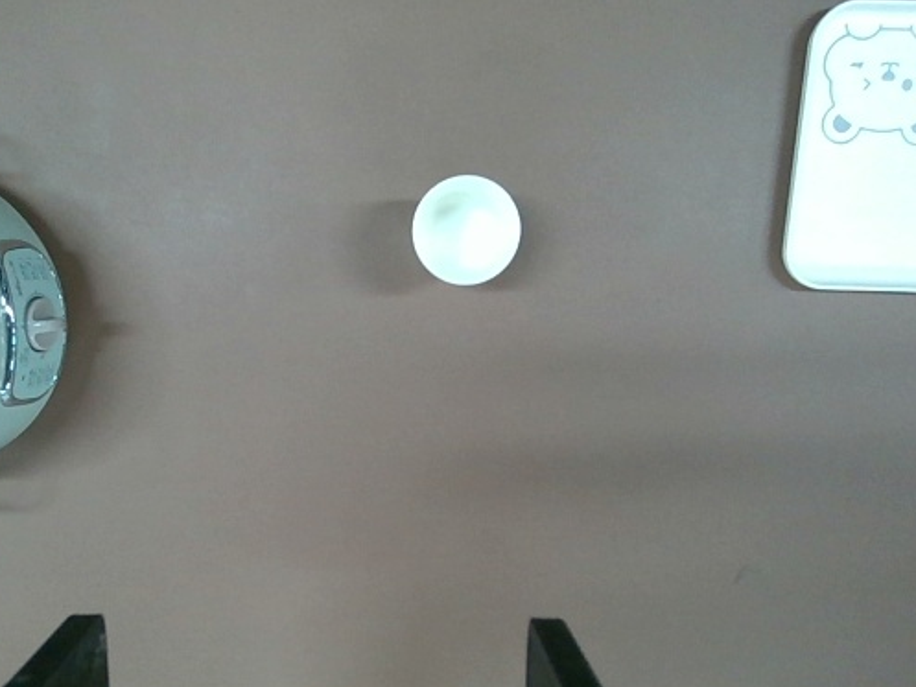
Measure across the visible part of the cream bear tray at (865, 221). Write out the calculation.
True size ≈ 22.2 cm
Edge pixels: (864, 0), (864, 290)
Size in the image = 290 - 0 = 290 px
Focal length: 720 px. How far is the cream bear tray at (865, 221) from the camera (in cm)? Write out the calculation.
Distance from the camera = focal length * true size / size in the image = 720 * 22.2 / 290 = 55.1 cm
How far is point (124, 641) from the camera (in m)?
0.66
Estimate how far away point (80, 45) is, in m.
0.57
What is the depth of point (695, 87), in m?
0.57
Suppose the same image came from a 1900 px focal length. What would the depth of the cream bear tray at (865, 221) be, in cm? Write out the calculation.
Distance from the camera = focal length * true size / size in the image = 1900 * 22.2 / 290 = 145.4 cm
